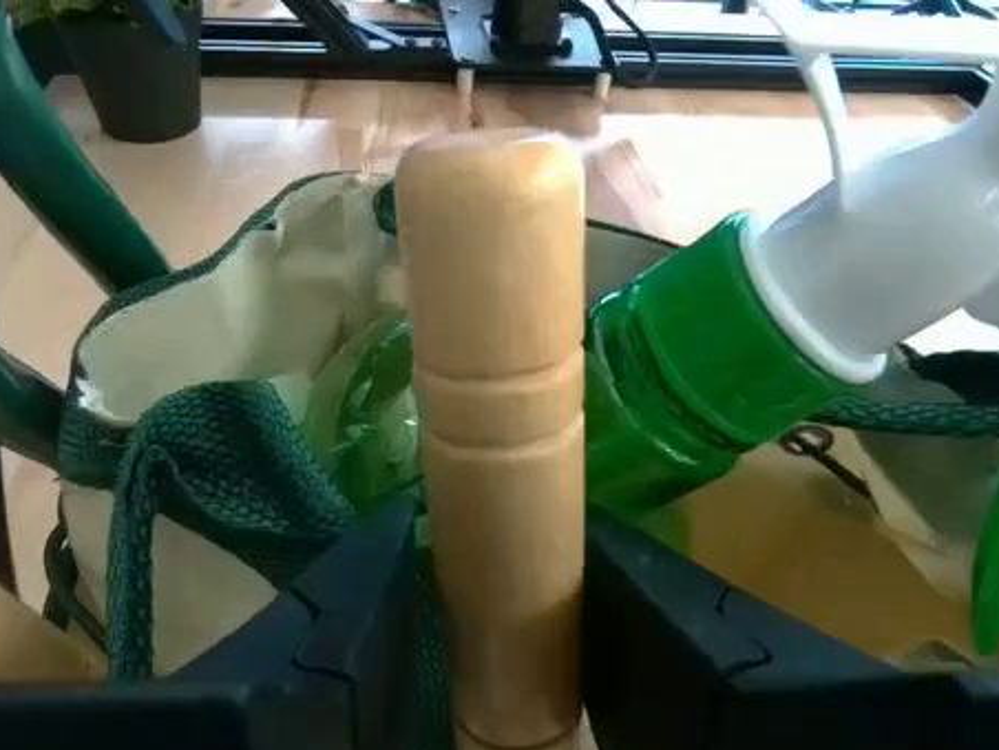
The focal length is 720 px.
**Estimate depth: the dark pot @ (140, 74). Answer in cm. Tell me briefly.**
42.5 centimeters, roughly.

**Tell me how to nudge the arm so it's aiming right at the dark pot. Answer in cm. Reply in plain English.**
18.3 centimeters to the left and 8.8 centimeters up in the end effector's frame.

**Measure the sideways offset of the wooden handle @ (489, 189) from the jaws. Answer in cm. Reply in plain English.**
0.5 centimeters to the left to line up with the wooden handle @ (489, 189).

